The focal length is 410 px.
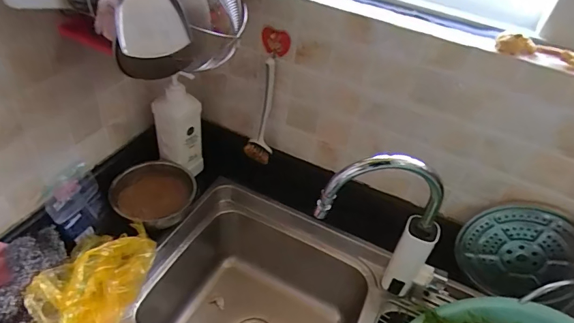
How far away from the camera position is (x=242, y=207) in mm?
981

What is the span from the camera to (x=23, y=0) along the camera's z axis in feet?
1.670

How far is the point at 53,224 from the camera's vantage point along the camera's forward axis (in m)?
0.729

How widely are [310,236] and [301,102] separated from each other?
0.316 metres

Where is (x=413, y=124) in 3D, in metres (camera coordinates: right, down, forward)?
(0.234, -0.069, 0.759)

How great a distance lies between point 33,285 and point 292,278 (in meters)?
0.573

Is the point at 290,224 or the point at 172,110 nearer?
the point at 172,110

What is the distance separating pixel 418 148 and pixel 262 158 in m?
0.329

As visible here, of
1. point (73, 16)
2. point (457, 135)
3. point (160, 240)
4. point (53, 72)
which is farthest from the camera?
point (160, 240)

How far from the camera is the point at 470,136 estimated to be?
0.729 metres

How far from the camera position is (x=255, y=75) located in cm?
81.0

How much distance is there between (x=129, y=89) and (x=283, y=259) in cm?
52.8

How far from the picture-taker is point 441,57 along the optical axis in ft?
2.221

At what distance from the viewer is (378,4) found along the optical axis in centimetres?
70.2

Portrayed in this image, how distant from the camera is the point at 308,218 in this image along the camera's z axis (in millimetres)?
943

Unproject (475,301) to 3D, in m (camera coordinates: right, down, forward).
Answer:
(0.356, 0.265, 0.774)

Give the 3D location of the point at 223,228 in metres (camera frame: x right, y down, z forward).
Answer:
(-0.159, 0.167, 1.020)

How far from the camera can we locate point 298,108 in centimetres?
84.8

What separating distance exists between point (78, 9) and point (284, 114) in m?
0.437

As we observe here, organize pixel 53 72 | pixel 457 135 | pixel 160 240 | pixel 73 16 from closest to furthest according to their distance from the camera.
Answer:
pixel 73 16
pixel 53 72
pixel 457 135
pixel 160 240

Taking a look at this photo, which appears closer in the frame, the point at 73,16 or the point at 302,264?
the point at 73,16

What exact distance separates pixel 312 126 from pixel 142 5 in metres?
0.430
